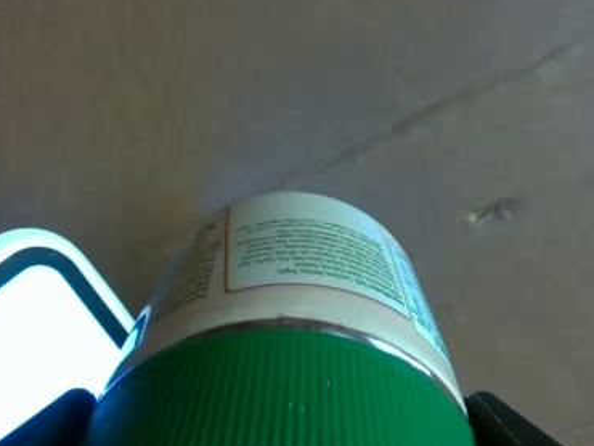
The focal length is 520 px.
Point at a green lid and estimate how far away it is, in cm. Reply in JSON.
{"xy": [268, 422], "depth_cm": 6.1}
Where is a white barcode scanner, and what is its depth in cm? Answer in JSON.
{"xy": [2, 336], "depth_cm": 15.6}
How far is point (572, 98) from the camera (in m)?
0.18
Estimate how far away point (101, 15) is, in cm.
22.0
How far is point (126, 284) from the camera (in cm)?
24.7
